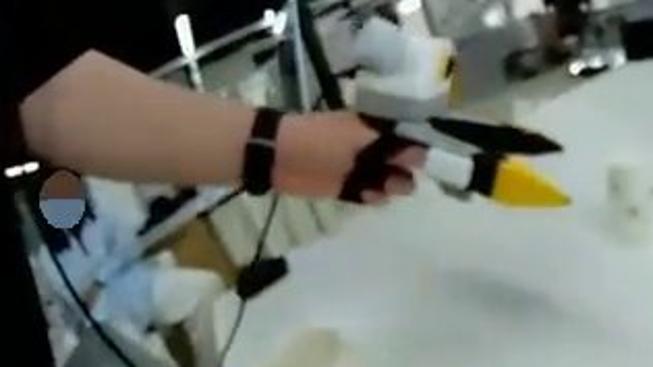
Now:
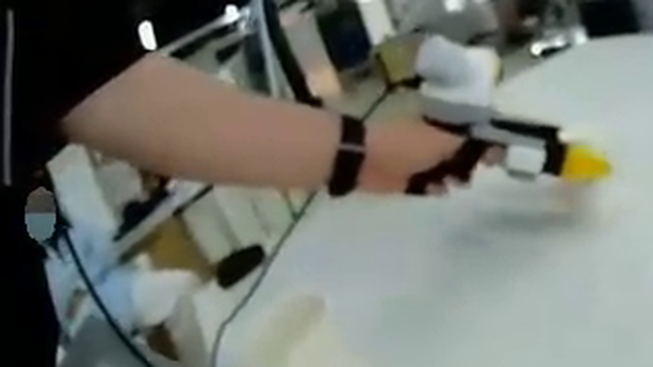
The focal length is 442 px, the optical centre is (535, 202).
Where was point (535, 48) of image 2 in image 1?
[574, 68]
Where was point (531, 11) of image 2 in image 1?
[571, 30]
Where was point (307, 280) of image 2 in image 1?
[327, 299]
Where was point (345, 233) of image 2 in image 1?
[364, 253]
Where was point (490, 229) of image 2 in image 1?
[521, 260]
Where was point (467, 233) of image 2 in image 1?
[497, 262]
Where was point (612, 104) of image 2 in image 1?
out of view
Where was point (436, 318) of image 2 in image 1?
[459, 354]
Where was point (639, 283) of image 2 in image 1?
out of view
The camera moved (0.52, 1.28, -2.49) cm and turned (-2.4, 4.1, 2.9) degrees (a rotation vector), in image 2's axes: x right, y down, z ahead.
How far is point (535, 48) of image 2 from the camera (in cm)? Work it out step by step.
Same point in image 1: (574, 68)
Lens distortion: too large to triangulate
Depth by eye ≈ 493.7 cm
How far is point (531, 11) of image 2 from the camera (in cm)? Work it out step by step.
Same point in image 1: (571, 30)
Lens distortion: too large to triangulate
Depth by eye ≈ 477.2 cm
